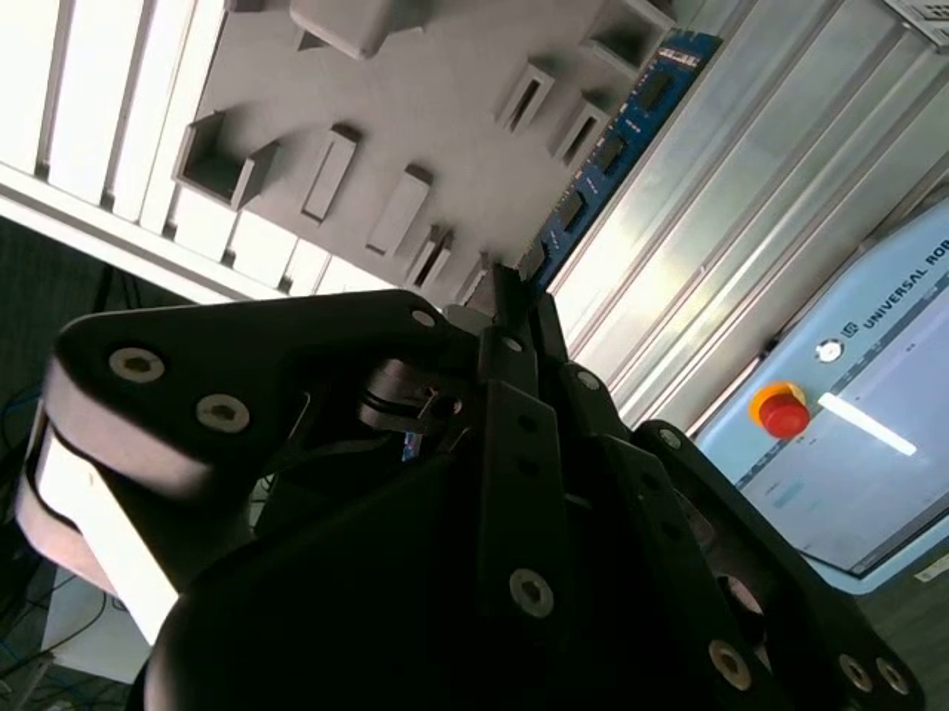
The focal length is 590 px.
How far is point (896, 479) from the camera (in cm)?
43.6
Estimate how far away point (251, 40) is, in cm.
31.1
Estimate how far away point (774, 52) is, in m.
0.32
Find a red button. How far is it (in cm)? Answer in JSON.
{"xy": [786, 418], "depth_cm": 37.8}
